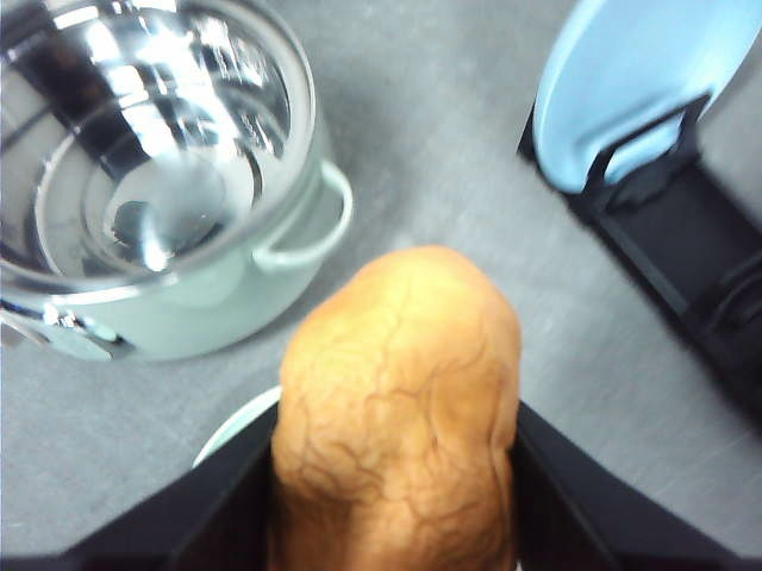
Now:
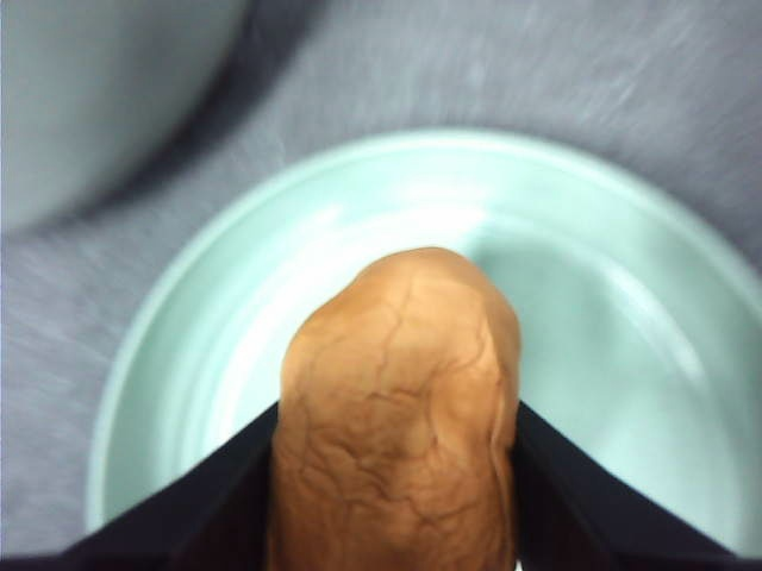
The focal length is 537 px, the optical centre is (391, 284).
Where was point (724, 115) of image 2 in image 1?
hidden
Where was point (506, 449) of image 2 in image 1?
on the gripper
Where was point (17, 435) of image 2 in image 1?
[108, 466]
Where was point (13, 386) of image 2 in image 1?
[113, 436]
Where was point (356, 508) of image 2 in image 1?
moved
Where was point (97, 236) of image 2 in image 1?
[188, 364]
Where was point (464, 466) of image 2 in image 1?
moved
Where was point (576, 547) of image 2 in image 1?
on the gripper
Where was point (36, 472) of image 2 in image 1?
[116, 490]
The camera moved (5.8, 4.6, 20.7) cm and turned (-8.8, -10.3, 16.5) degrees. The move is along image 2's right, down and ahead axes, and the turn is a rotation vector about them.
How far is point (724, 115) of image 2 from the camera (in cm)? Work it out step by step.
Match in image 1: hidden, so can't triangulate
Depth by eye ≈ 16.7 cm
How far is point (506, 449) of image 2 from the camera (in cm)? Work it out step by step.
Match in image 1: it moves with the camera, so can't triangulate
Depth by eye ≈ 9.8 cm
